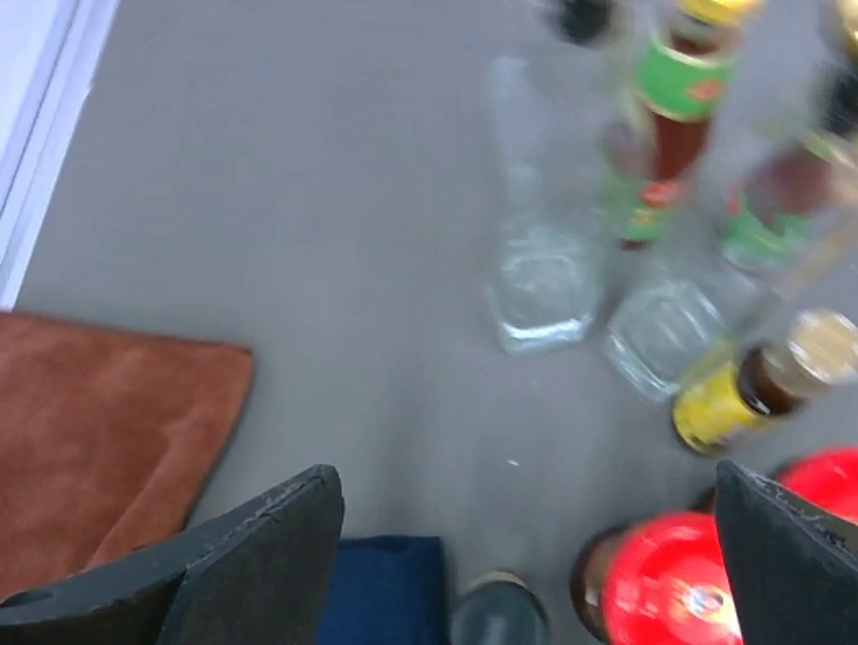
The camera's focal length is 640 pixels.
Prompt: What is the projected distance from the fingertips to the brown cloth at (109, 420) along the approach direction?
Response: 13.8 cm

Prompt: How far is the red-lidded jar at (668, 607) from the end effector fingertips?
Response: 11.3 cm

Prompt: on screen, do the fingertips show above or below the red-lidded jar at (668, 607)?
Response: above

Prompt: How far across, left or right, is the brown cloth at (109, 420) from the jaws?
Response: 23.6 cm to the left

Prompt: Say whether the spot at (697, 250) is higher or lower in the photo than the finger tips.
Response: higher

